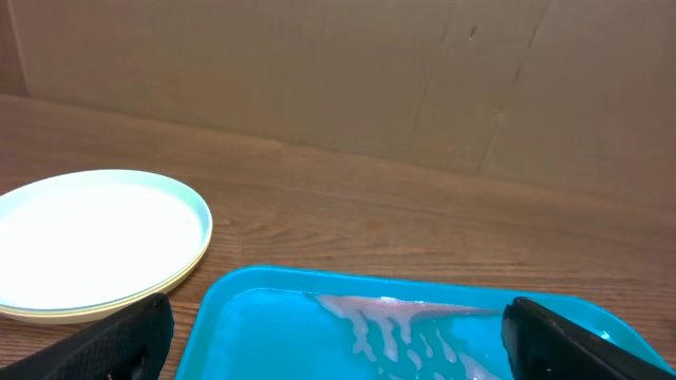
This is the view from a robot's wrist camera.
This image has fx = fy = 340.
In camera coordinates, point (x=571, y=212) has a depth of 0.59 metres.
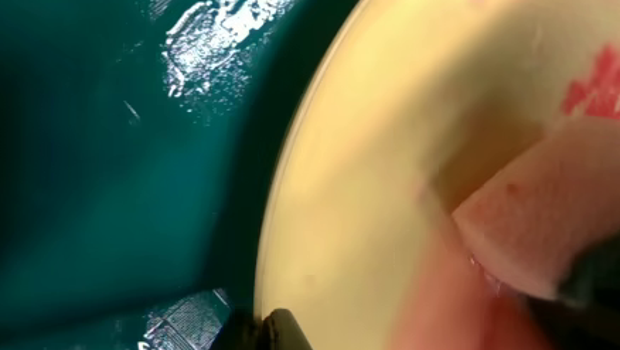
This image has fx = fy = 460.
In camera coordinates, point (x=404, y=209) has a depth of 0.12 metres.
